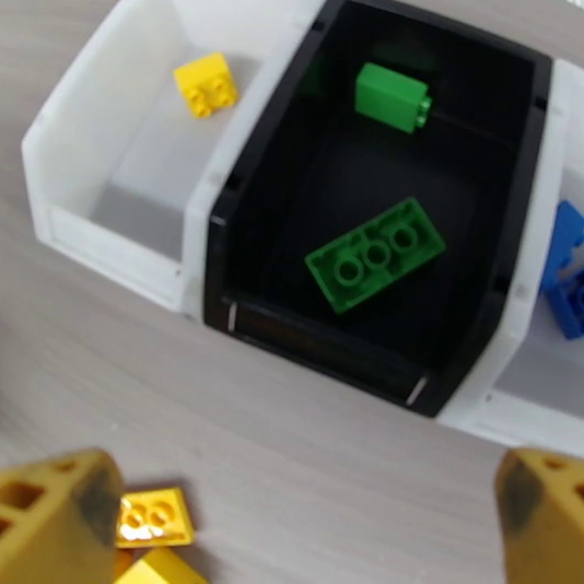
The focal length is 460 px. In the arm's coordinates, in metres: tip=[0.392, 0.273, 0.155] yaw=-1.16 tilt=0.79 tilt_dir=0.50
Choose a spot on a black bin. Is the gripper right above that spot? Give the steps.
Black bin: at (317, 340)
Spot straight below the gripper: (344, 433)
Error right in the image ≈ -0.010 m
Error up in the image ≈ 0.045 m
Image right, in the arm's axes = (cos(yaw), sin(yaw)) = (cos(-1.16), sin(-1.16)) = (0.399, -0.917)
Image up, in the arm's axes = (-sin(yaw), cos(yaw)) = (0.917, 0.399)
Move = error right × image right + error up × image up = -0.010 × (0.399, -0.917) + 0.045 × (0.917, 0.399) = (0.037, 0.027) m
Goal = tip + move = (0.392, 0.273) + (0.037, 0.027) = (0.429, 0.300) m
Distance to move = √(0.037² + 0.027²) = 0.046 m
Lined up (within 0.02 m)? 0.046 ≥ 0.02, so no
